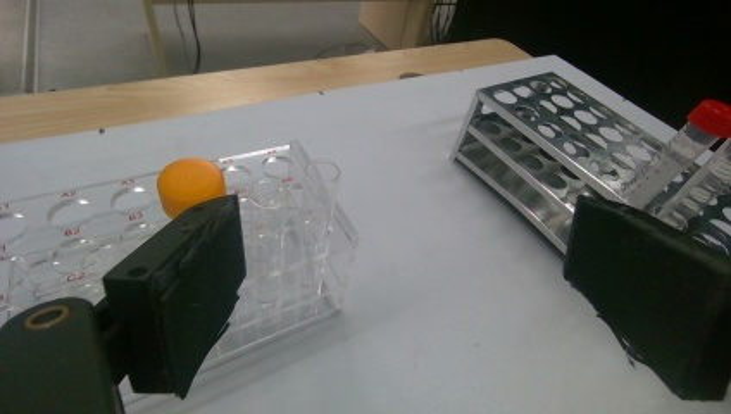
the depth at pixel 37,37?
1.607m.
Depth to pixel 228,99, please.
0.392m.
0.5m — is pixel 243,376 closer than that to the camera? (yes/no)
Yes.
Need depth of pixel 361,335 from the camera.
0.222m.
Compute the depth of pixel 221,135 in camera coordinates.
0.323m.
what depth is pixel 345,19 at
2.193m.
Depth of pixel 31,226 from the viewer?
0.158m.
